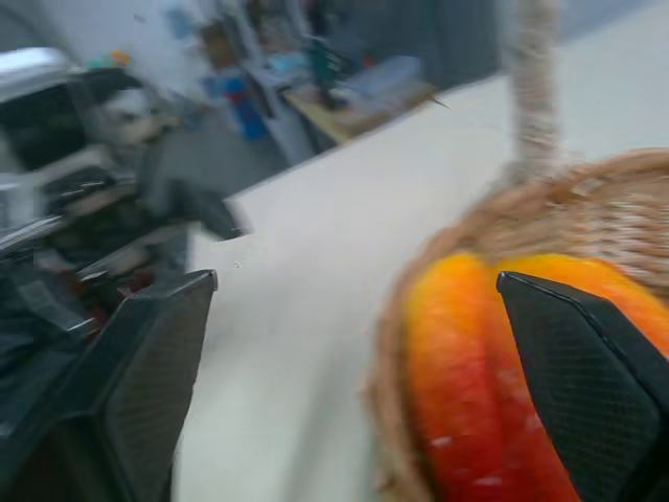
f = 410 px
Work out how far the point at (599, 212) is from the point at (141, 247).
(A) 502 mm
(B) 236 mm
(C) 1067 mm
B
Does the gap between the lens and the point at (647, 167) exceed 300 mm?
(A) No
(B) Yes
A
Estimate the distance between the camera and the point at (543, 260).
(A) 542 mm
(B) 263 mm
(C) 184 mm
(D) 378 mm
C
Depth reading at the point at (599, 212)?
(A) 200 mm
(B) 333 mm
A
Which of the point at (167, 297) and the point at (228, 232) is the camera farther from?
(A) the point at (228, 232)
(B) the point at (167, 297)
A
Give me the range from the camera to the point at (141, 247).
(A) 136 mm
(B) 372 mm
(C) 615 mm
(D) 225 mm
D
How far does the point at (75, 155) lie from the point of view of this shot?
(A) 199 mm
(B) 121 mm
A
